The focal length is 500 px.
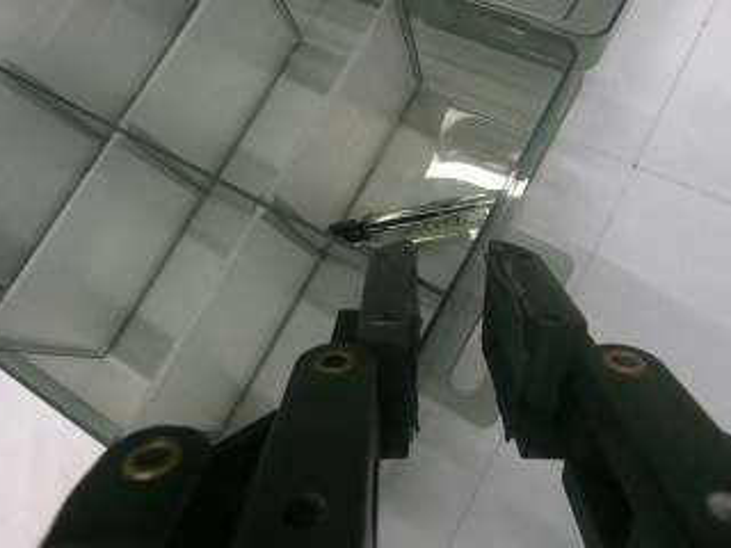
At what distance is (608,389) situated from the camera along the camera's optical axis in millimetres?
61

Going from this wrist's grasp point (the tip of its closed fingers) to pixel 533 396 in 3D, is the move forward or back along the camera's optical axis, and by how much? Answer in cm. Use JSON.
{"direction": "back", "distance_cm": 3.9}

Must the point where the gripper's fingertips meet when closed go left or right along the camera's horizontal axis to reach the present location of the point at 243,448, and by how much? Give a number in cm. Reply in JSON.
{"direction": "left", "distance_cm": 3.5}

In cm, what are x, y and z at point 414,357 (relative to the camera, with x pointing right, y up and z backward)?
(0.8, -1.4, -8.1)

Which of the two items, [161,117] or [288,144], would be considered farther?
[288,144]

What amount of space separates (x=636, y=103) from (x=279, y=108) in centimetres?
11.4

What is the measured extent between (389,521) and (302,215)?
8.6 cm

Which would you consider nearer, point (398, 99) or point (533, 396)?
point (533, 396)

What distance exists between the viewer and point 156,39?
0.614 ft

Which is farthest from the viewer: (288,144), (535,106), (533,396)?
(288,144)

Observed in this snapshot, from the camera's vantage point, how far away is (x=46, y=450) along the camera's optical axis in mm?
167

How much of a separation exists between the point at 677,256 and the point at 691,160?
2.9cm

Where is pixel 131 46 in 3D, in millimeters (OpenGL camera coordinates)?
(-81, 79, -180)

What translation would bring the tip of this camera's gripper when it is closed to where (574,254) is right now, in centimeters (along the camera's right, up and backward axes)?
(4.1, 1.2, -2.6)

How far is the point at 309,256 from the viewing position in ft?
0.492

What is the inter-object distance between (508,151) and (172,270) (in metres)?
0.114

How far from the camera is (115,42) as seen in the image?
17.5 cm

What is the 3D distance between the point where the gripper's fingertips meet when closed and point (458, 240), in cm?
3.9

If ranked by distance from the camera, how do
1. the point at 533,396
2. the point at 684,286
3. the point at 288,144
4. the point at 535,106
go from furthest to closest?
the point at 288,144, the point at 535,106, the point at 684,286, the point at 533,396

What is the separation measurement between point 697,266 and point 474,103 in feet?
0.266

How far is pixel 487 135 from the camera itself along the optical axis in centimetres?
15.1

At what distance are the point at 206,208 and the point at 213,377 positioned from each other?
6.1 cm

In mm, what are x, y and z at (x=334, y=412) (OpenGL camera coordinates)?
(-4, -17, -63)

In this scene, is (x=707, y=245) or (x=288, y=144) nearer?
(x=707, y=245)

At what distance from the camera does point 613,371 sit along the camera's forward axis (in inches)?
2.52

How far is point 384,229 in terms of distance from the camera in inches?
5.90

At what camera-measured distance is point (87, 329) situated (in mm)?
156
